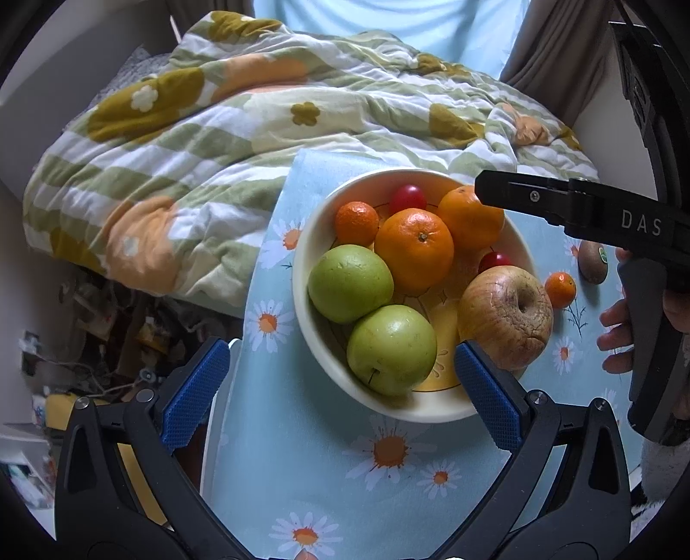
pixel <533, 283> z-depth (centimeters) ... 14
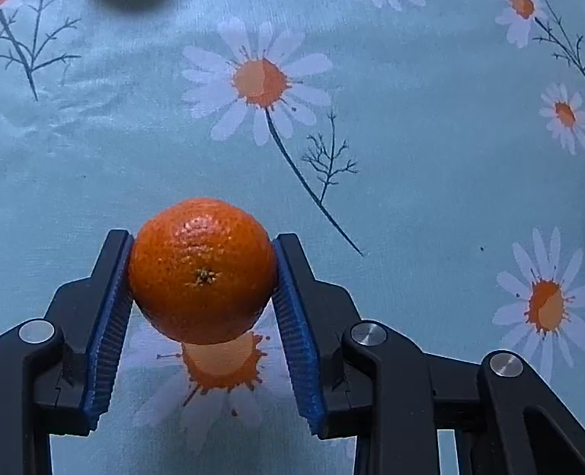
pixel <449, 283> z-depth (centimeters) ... 17
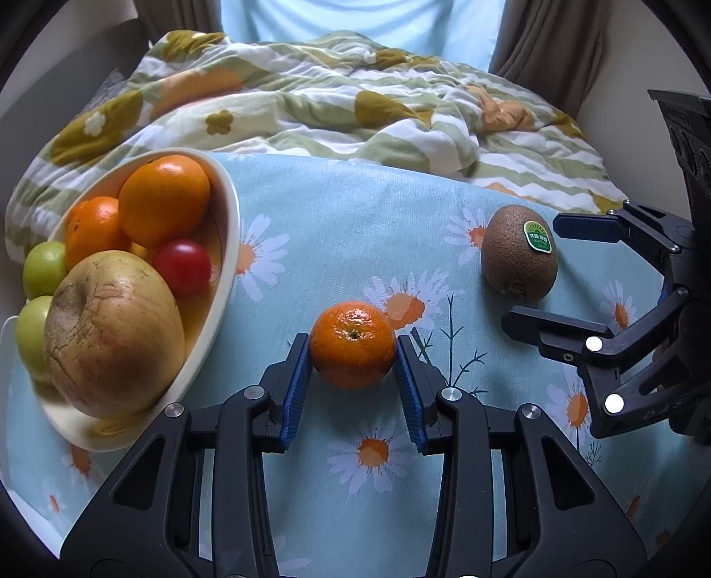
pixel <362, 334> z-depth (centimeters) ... 10
